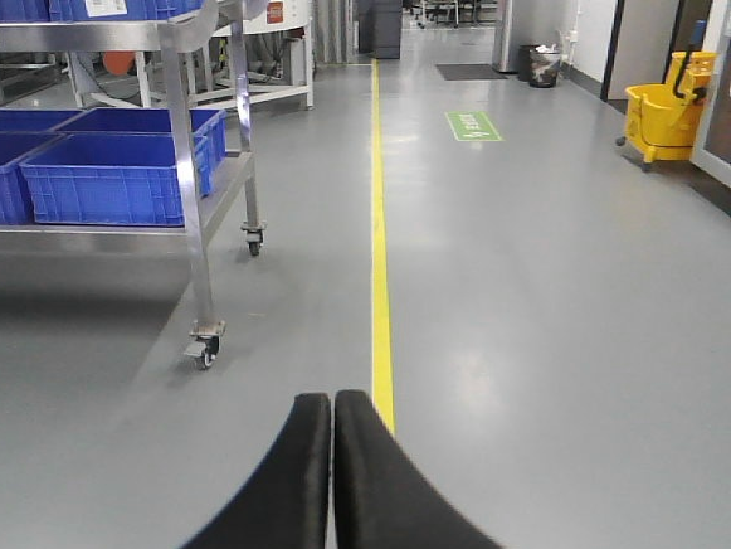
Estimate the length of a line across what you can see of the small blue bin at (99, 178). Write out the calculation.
Actual size ≈ 39.3 cm
Edge pixels: (25, 178), (176, 180)
Size in pixels = √((176 − 25)² + (180 − 178)²) = 151 px
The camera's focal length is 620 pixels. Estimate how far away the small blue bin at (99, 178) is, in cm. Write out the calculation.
Distance = focal length × actual size / size in pixels = 620 × 39.3 / 151 = 161.4 cm
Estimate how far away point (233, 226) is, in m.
2.594
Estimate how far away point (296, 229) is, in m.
2.542
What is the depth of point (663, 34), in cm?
425.9
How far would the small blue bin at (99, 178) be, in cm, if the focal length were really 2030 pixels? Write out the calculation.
Distance = focal length × actual size / size in pixels = 2030 × 39.3 / 151 = 528.3 cm
